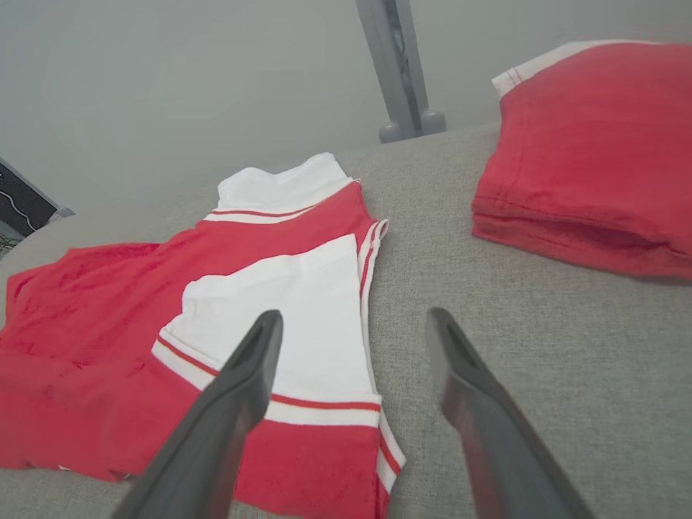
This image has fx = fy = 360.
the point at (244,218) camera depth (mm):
314
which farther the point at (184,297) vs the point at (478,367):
point at (184,297)
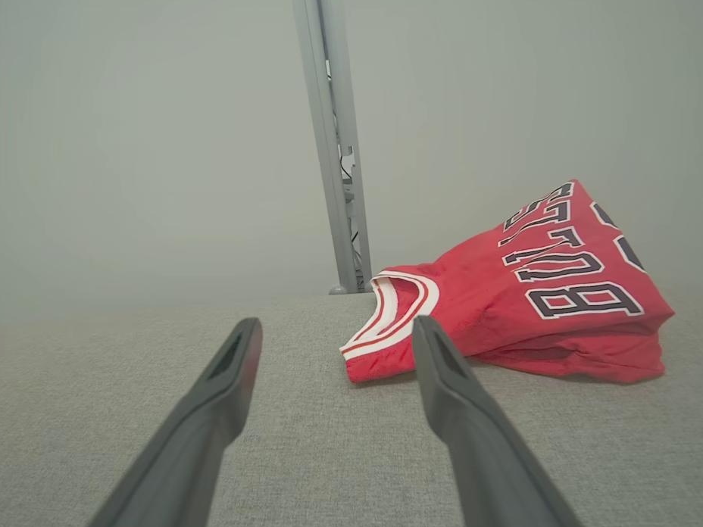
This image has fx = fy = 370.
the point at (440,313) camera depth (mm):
300
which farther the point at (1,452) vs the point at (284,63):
point at (284,63)
